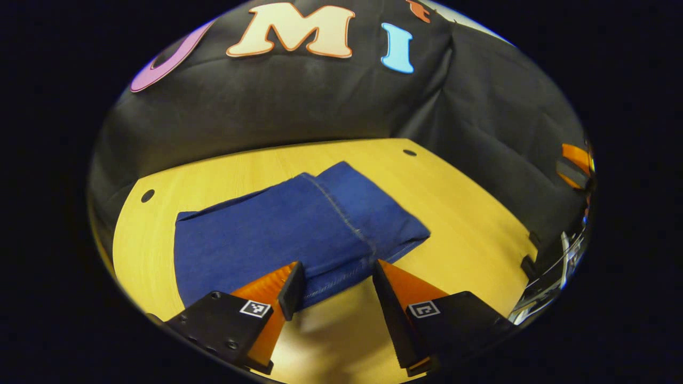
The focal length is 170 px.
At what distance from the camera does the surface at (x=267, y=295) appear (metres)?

0.084 metres

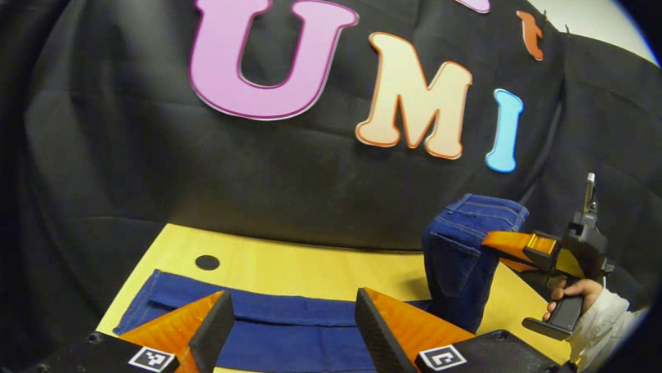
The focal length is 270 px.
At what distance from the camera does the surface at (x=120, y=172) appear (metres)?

0.461 metres

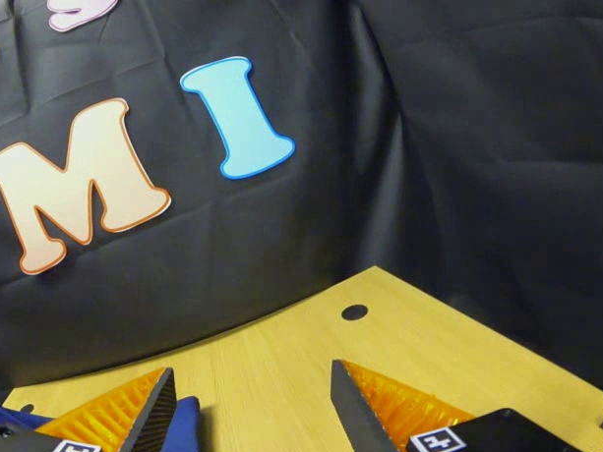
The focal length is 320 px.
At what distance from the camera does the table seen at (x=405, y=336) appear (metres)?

0.502 metres

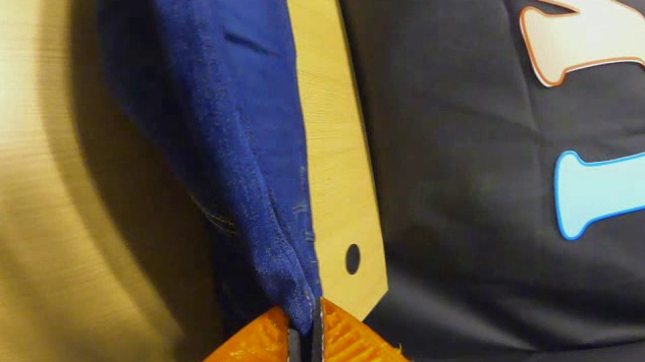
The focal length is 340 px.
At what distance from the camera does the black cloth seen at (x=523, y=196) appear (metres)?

0.508 metres

